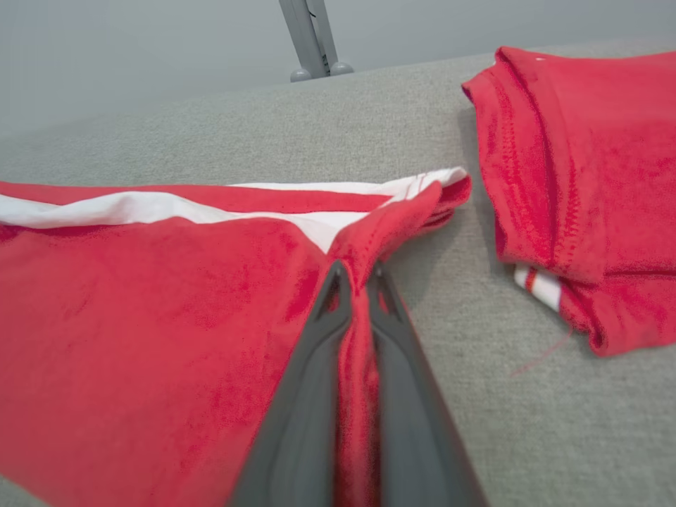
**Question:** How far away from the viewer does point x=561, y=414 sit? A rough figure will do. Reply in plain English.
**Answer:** Relative to the camera, point x=561, y=414 sits at a depth of 4 inches.

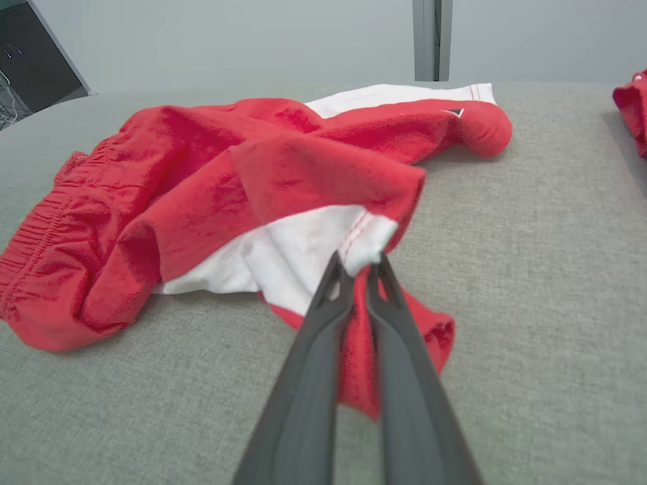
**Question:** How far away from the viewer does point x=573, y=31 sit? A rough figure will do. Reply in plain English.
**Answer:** Relative to the camera, point x=573, y=31 sits at a depth of 18 inches.

